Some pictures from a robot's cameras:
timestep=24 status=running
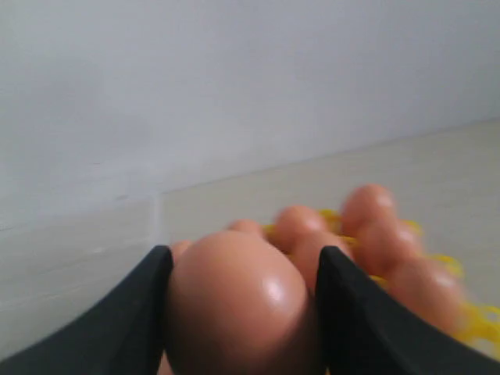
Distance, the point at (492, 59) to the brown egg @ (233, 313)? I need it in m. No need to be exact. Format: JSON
{"answer_m": 0.52}
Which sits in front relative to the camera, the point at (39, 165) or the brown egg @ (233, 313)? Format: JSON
{"answer": "brown egg @ (233, 313)"}
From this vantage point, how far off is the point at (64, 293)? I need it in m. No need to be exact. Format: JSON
{"answer_m": 0.38}
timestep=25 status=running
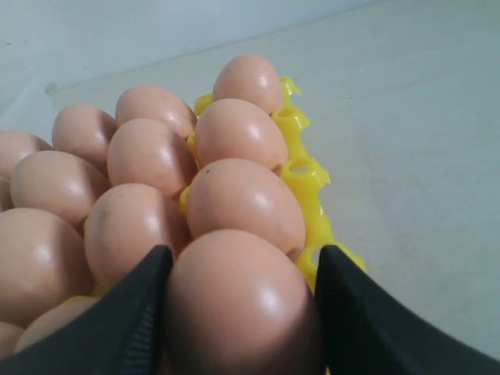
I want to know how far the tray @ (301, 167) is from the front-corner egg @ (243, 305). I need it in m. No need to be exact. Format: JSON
{"answer_m": 0.08}
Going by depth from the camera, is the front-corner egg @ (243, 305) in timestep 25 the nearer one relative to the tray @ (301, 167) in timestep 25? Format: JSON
{"answer": true}
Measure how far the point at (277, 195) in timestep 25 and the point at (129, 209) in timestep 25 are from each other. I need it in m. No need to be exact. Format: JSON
{"answer_m": 0.05}
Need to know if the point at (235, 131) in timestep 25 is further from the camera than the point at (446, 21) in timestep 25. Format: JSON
{"answer": false}
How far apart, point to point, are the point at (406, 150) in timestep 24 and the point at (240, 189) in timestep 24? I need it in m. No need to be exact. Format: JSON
{"answer_m": 0.22}
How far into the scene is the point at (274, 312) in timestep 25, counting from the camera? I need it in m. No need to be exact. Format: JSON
{"answer_m": 0.09}
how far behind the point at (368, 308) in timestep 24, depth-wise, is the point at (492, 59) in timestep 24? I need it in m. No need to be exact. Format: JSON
{"answer_m": 0.39}
